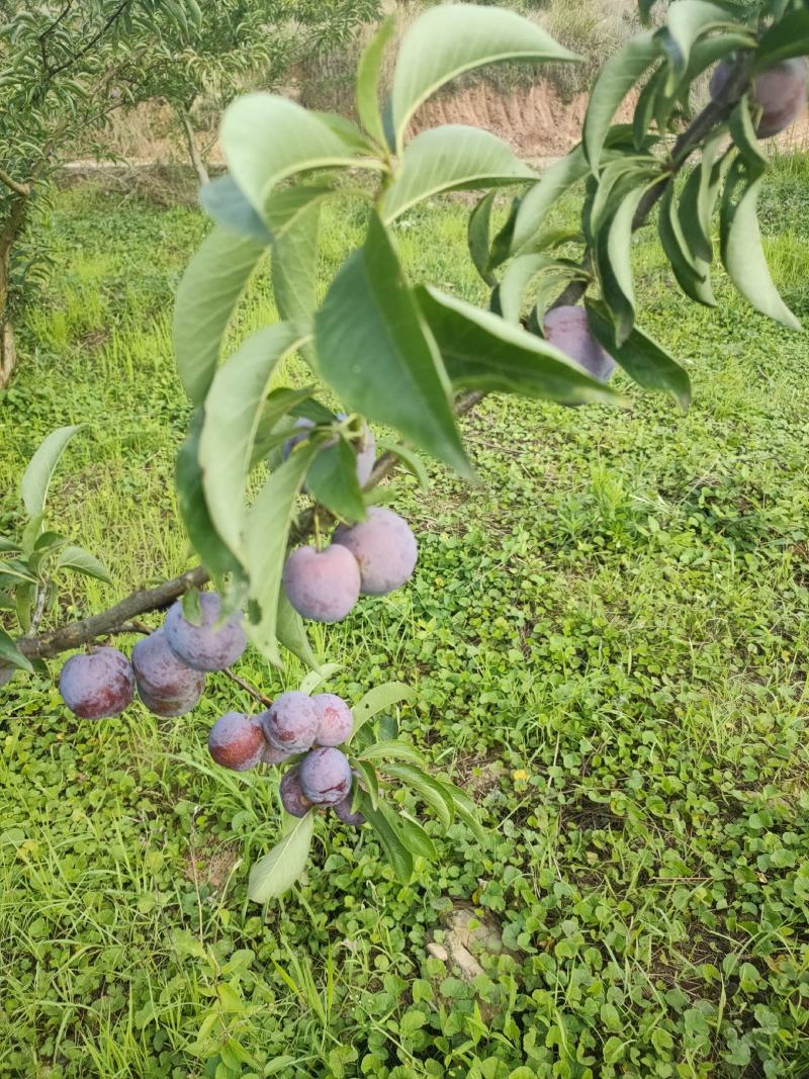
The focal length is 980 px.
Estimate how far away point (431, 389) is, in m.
0.35
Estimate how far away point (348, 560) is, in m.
0.50
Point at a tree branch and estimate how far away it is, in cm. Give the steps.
Pixel: (384, 462)
Edges: (33, 656), (745, 90)
Size in pixels = √((745 − 33)² + (656 − 90)²) = 910 px
Physical size ≈ 50.8 cm
Depth = focal length × physical size ÷ size in pixels = 980 × 50.8 ÷ 910 = 54.7 cm
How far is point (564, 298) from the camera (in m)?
0.53
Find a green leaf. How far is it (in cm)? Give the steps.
Pixel: (386, 351)
Edges: (348, 260), (462, 473)
Size in pixels = √((462 − 348)² + (473 − 260)²) = 242 px
Physical size ≈ 8.8 cm
Depth = focal length × physical size ÷ size in pixels = 980 × 8.8 ÷ 242 = 35.6 cm
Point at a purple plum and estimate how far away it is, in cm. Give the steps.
Pixel: (380, 549)
Edges: (368, 510), (393, 589)
Size in pixels = √((393 − 368)² + (589 − 510)²) = 83 px
Physical size ≈ 4.4 cm
Depth = focal length × physical size ÷ size in pixels = 980 × 4.4 ÷ 83 = 52.0 cm
